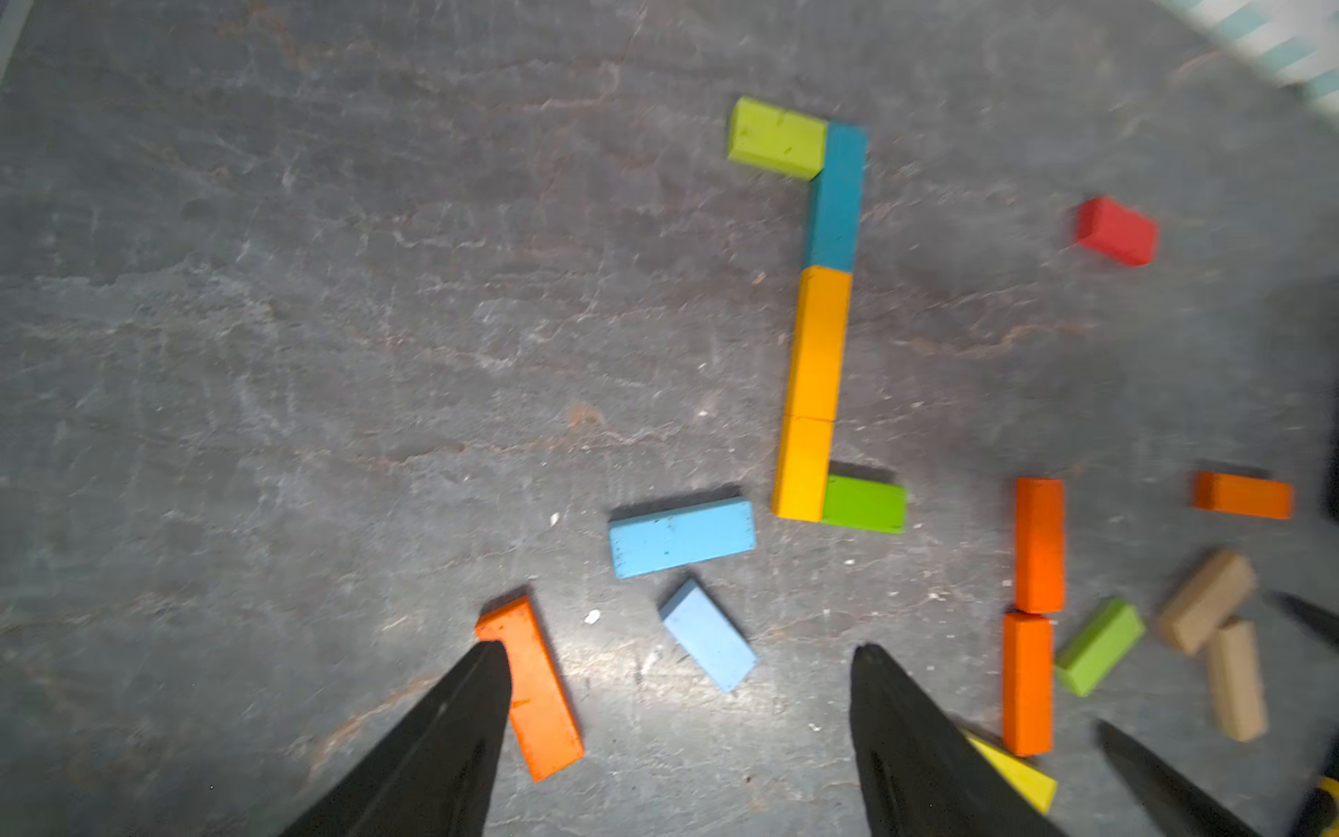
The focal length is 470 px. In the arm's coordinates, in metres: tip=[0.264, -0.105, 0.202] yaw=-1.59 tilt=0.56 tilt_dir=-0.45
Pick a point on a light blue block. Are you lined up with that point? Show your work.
Light blue block: pixel (657, 542)
Spot straight below the gripper: (595, 509)
Offset right in the picture: about 0.035 m
Offset up in the picture: about -0.017 m
Picture right, in the arm's axes = (cos(yaw), sin(yaw)) = (cos(-1.59), sin(-1.59)) = (-0.019, -1.000)
Picture up, in the arm's axes = (-sin(yaw), cos(yaw)) = (1.000, -0.019)
Move = offset right * picture right + offset up * picture up = 0.035 * (-0.019, -1.000) + (-0.017) * (1.000, -0.019) = (-0.018, -0.035) m
Target = tip + move = (0.264, -0.105) + (-0.018, -0.035) = (0.246, -0.140) m
Distance to move = sqrt((-0.018)^2 + (-0.035)^2) = 0.039 m
Lined up (within 0.02 m)? 0.039 >= 0.02, so no
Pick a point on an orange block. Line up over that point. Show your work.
Orange block: pixel (541, 713)
Spot straight below the gripper: (595, 509)
Offset right in the picture: about -0.030 m
Offset up in the picture: about -0.100 m
Picture right, in the arm's axes = (cos(yaw), sin(yaw)) = (cos(-1.59), sin(-1.59)) = (-0.019, -1.000)
Picture up, in the arm's axes = (-sin(yaw), cos(yaw)) = (1.000, -0.019)
Move = offset right * picture right + offset up * picture up = -0.030 * (-0.019, -1.000) + (-0.100) * (1.000, -0.019) = (-0.099, 0.032) m
Target = tip + move = (0.264, -0.105) + (-0.099, 0.032) = (0.165, -0.073) m
Distance to move = sqrt((-0.099)^2 + 0.032^2) = 0.104 m
Already lined up (within 0.02 m)? 0.104 >= 0.02, so no
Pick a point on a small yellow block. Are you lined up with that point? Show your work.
Small yellow block: pixel (825, 286)
Spot straight below the gripper: (595, 509)
Offset right in the picture: about 0.144 m
Offset up in the picture: about 0.129 m
Picture right, in the arm's axes = (cos(yaw), sin(yaw)) = (cos(-1.59), sin(-1.59)) = (-0.019, -1.000)
Picture up, in the arm's axes = (-sin(yaw), cos(yaw)) = (1.000, -0.019)
Move = offset right * picture right + offset up * picture up = 0.144 * (-0.019, -1.000) + 0.129 * (1.000, -0.019) = (0.126, -0.146) m
Target = tip + move = (0.264, -0.105) + (0.126, -0.146) = (0.390, -0.251) m
Distance to move = sqrt(0.126^2 + (-0.146)^2) = 0.193 m
Lined up (within 0.02 m)? 0.193 >= 0.02, so no
